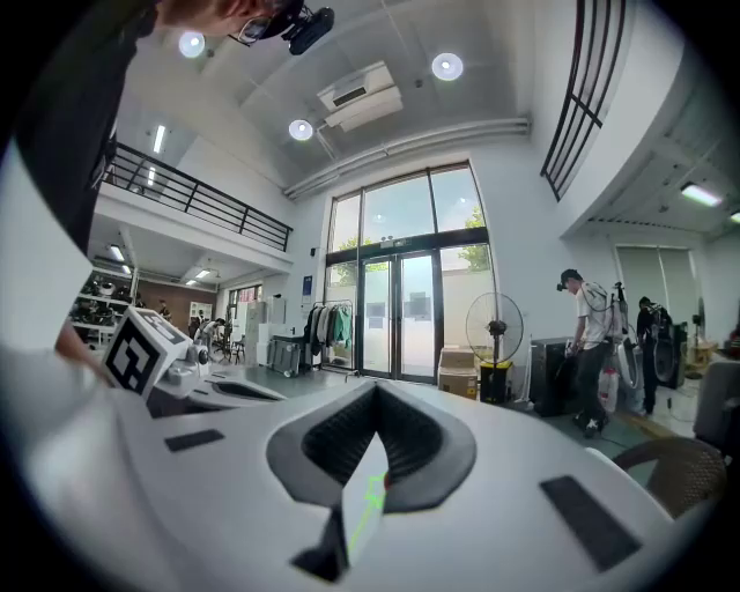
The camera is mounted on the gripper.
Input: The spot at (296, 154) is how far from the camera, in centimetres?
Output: 409.9
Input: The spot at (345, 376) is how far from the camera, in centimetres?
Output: 324.8
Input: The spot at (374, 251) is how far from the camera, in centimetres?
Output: 366.0
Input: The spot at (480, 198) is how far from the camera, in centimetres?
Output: 284.2
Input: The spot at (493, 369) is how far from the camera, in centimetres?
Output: 192.3
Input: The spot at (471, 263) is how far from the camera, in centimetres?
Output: 288.2
